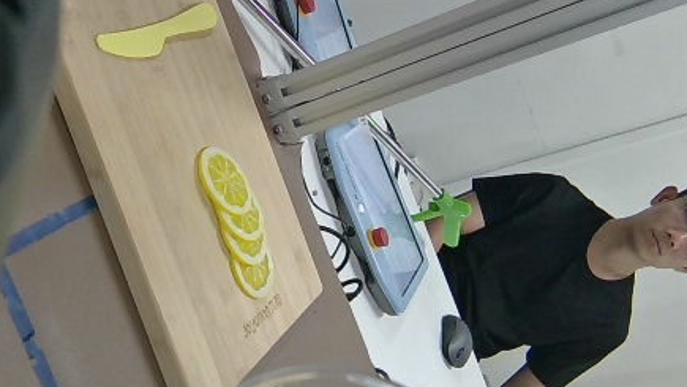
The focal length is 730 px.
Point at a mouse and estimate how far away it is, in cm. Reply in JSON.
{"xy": [455, 337], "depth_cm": 130.2}
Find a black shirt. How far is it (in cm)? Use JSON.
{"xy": [523, 281], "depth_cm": 173.1}
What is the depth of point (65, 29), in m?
0.469
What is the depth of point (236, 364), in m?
0.521
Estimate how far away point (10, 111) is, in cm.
6.8
